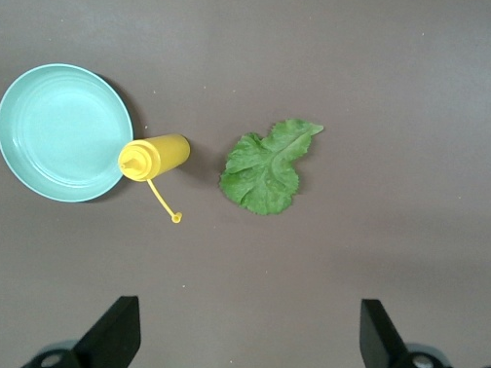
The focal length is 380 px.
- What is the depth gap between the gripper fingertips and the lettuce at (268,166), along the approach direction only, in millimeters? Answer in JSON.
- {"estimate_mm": 390}
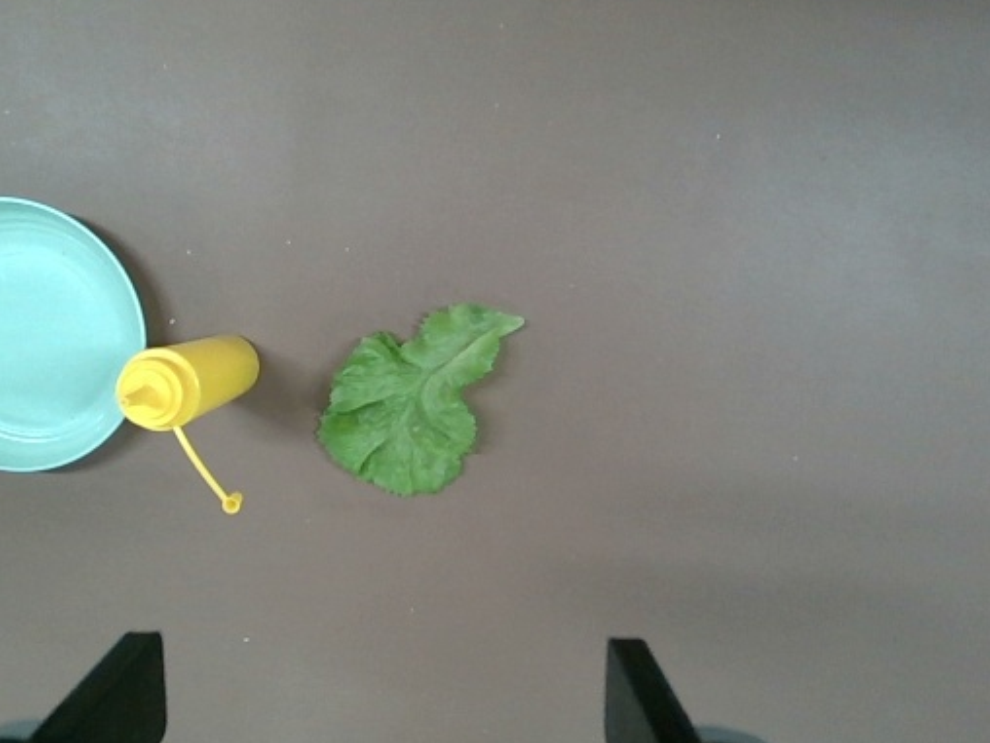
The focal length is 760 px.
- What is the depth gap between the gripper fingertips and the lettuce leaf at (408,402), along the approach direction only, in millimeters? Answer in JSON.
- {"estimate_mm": 392}
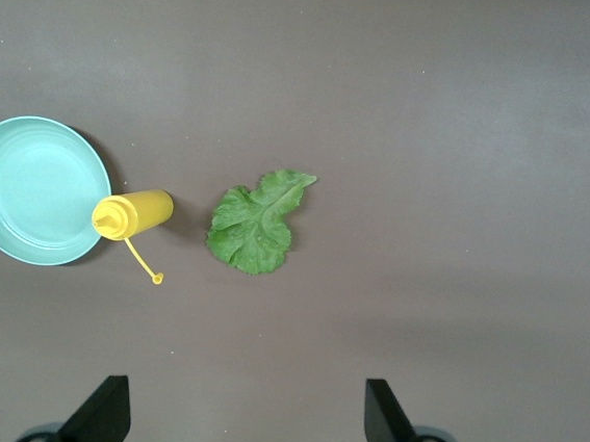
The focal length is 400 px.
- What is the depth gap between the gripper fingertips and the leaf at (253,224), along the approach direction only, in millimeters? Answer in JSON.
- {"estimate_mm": 387}
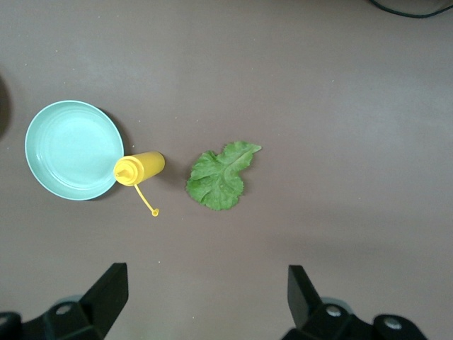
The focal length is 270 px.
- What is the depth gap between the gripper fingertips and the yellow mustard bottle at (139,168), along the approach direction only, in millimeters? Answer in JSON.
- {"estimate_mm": 266}
